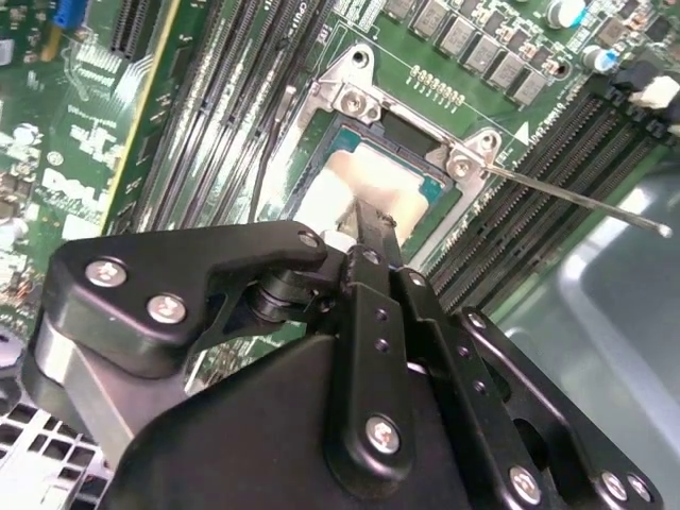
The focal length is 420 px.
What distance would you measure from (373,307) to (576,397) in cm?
10.7

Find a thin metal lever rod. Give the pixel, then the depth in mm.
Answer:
(574, 198), 116 mm

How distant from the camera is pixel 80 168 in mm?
162

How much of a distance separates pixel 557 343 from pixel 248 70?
15.9 centimetres

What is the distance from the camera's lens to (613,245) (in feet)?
0.56

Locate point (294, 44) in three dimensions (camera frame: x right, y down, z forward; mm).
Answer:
(-15, -70, 139)

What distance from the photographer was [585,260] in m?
0.18

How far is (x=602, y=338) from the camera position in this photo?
0.16 m

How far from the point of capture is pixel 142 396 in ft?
0.21

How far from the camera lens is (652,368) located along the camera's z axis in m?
0.14

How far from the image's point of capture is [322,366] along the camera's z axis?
79mm

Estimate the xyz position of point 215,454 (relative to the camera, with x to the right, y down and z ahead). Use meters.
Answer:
(-0.016, 0.027, 0.055)

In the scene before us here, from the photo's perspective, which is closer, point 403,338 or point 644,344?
point 403,338

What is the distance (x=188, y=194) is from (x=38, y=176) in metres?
0.06

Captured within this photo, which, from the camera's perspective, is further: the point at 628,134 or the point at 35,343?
the point at 628,134

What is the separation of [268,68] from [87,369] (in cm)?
11.4

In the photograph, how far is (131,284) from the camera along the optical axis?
69 millimetres

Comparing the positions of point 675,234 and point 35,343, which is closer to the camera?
point 35,343
